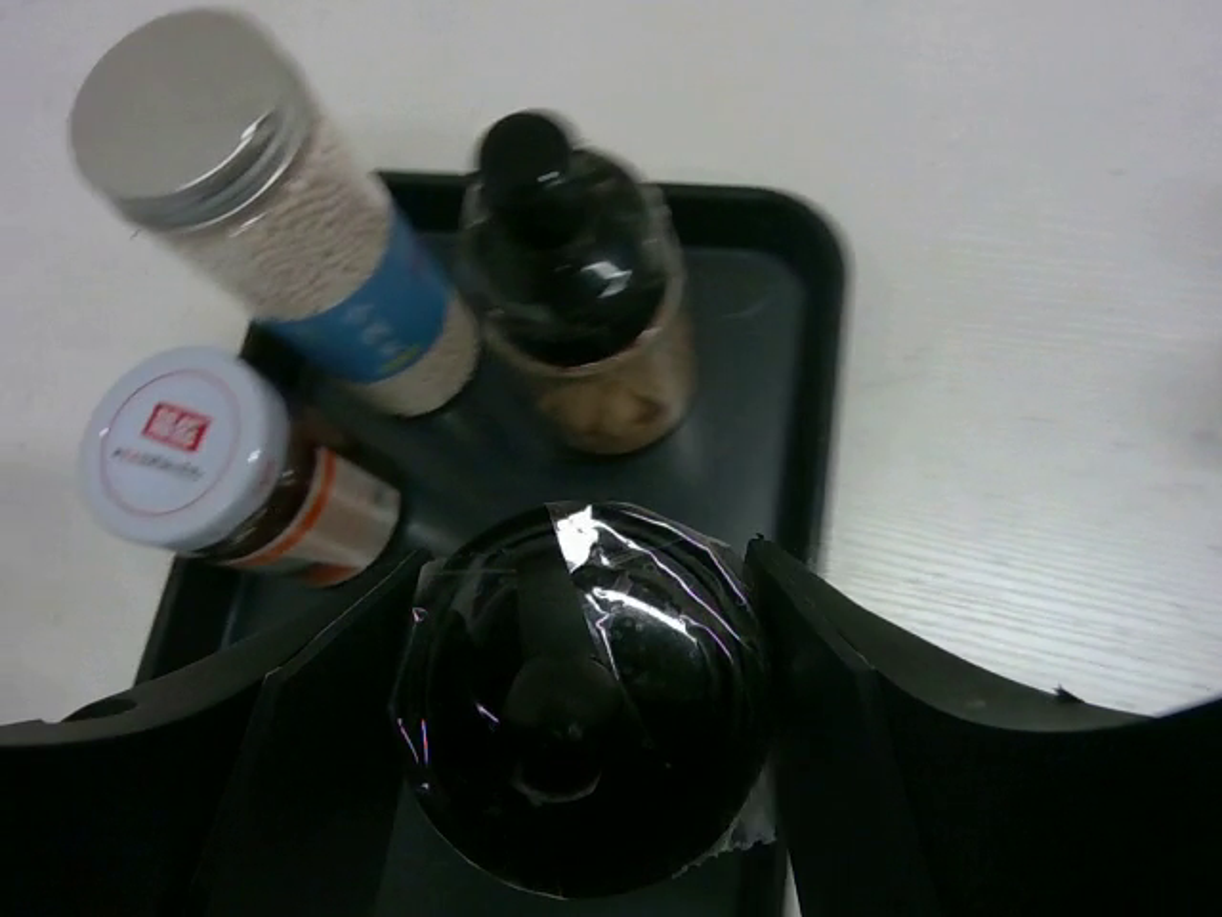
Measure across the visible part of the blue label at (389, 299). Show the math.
True span ≈ 5.3 cm
Edge pixels: (314, 362), (433, 264)
Span in pixels = √((433 - 314)² + (362 - 264)²) = 154 px
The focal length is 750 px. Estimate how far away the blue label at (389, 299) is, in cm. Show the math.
Depth = focal length · true span / span in pixels = 750 · 5.3 / 154 = 25.8 cm
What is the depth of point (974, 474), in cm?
27.3
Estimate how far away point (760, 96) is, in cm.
33.4
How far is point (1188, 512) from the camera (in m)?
0.26
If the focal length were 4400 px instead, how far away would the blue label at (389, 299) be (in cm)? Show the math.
Depth = focal length · true span / span in pixels = 4400 · 5.3 / 154 = 151.4 cm
